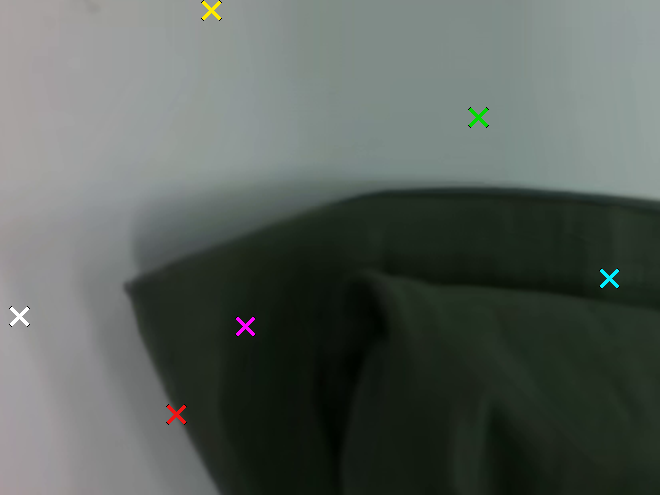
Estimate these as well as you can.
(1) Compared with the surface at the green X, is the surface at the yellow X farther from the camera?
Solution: no
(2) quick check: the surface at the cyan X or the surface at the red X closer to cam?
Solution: the surface at the red X
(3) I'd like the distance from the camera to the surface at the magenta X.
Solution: 0.192 m
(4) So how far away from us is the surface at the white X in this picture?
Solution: 0.168 m
